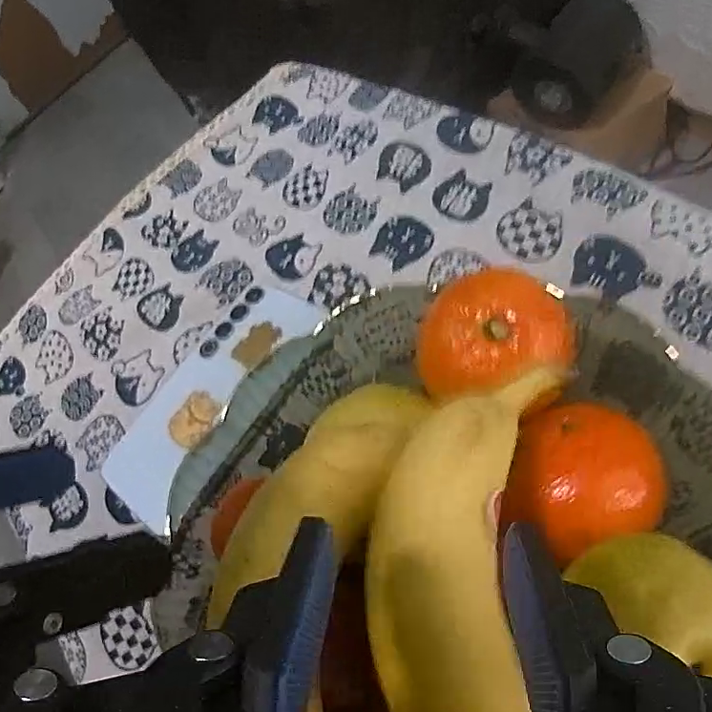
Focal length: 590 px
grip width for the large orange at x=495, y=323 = 6.0cm
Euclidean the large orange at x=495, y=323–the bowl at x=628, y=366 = 6.3cm
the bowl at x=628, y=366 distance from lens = 23.2cm
